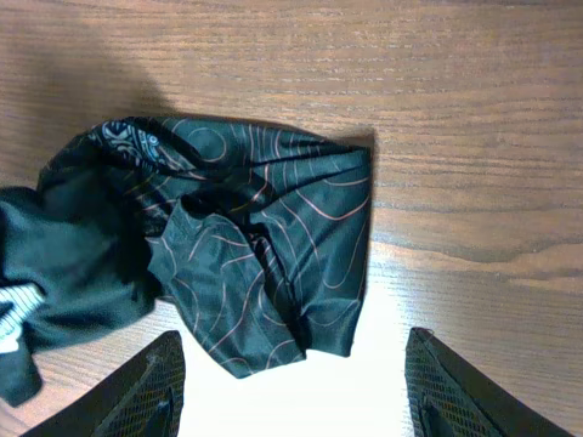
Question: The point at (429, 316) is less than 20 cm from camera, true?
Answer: no

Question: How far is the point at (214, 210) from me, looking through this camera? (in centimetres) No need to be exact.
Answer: Roughly 32 cm.

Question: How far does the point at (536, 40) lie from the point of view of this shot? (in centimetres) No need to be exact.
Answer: It's roughly 26 cm from the lens.

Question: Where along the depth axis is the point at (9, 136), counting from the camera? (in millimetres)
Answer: Roughly 379 mm from the viewpoint.

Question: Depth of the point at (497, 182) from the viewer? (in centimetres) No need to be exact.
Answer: The depth is 28 cm.

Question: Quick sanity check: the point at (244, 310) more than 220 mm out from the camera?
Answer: yes

